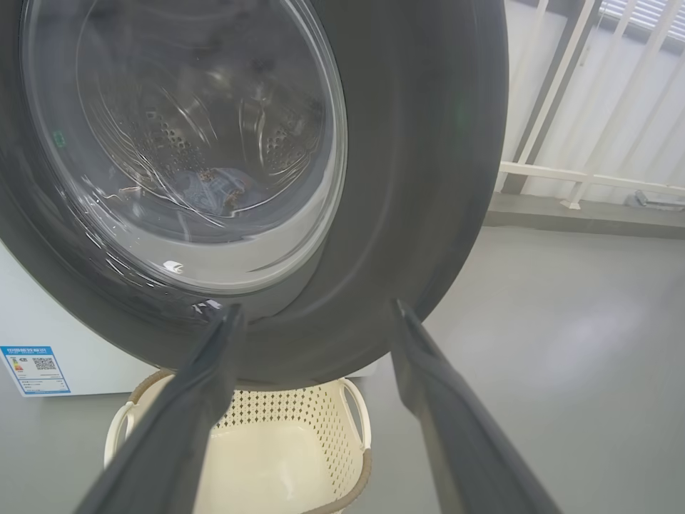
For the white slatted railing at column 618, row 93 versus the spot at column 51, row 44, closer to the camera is the spot at column 51, row 44.
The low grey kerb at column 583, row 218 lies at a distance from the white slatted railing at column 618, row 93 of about 0.516 meters.
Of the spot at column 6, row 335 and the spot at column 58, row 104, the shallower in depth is the spot at column 58, row 104.
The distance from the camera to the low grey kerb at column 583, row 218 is 1.475 meters.
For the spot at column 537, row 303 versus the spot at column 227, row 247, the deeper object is the spot at column 537, row 303.
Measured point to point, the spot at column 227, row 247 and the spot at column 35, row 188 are 0.199 meters apart.
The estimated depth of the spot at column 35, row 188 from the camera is 0.304 meters.
